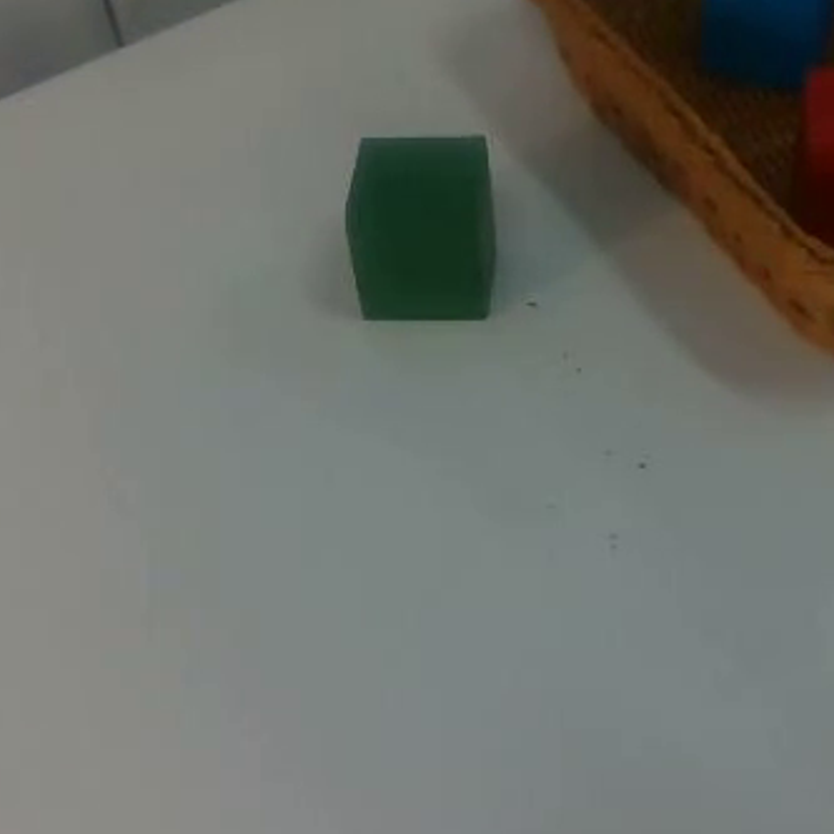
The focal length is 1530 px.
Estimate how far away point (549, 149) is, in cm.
66.4
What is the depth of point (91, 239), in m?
0.631
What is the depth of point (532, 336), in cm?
58.7
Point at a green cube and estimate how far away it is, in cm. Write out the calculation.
Pixel: (422, 239)
Edges: (420, 138), (420, 319)
Size in pixels = 319 - 138 = 181 px
Physical size ≈ 6.7 cm
Distance = focal length × physical size / size in pixels = 1530 × 6.7 / 181 = 56.6 cm
